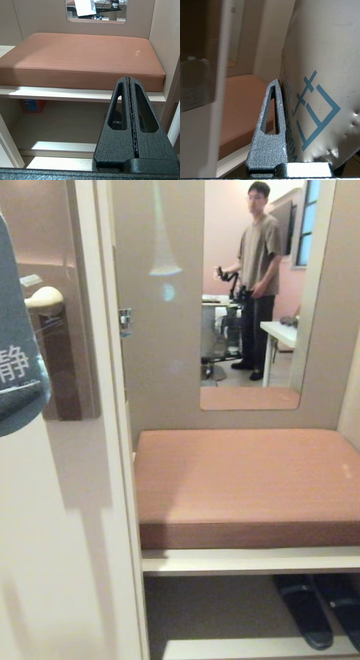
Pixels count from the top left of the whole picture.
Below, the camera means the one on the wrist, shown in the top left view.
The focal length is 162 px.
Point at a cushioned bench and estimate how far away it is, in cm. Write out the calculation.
Location: (81, 58)
Edge pixels: (0, 57), (161, 65)
Apparent size = sqrt((161 - 0)^2 + (65 - 57)^2) = 161 px
True size: about 64.4 cm
Depth = focal length * true size / apparent size = 162 * 64.4 / 161 = 64.8 cm
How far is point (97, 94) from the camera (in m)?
0.62
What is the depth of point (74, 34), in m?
0.93
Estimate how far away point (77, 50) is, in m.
0.73
